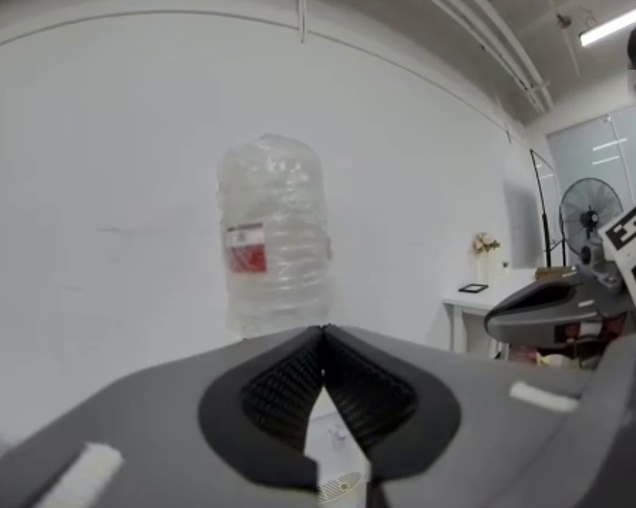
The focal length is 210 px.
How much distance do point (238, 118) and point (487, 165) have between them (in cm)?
172.3

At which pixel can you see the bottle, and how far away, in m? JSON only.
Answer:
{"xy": [272, 236], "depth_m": 0.408}

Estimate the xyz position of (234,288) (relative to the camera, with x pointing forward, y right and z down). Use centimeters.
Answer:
(43.5, -17.6, 7.5)

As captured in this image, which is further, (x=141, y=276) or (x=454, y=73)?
(x=454, y=73)

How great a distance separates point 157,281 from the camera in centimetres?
51.8

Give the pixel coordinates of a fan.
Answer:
[585, 212]

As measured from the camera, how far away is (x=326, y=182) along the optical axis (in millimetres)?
731

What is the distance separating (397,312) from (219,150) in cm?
90.3

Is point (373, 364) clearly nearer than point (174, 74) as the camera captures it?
Yes

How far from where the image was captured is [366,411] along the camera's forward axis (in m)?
0.08

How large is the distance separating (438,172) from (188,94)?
1.19 metres

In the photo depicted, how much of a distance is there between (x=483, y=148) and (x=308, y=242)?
5.664ft

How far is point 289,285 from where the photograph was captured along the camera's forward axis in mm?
422

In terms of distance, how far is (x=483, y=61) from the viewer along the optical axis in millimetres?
1624

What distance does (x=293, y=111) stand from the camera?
2.215ft

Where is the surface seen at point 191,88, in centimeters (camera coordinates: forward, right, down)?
(52.1, -42.7, -53.9)

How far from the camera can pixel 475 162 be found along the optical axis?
3.971 feet

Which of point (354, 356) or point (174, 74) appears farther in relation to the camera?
point (174, 74)

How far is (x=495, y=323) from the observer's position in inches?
7.62
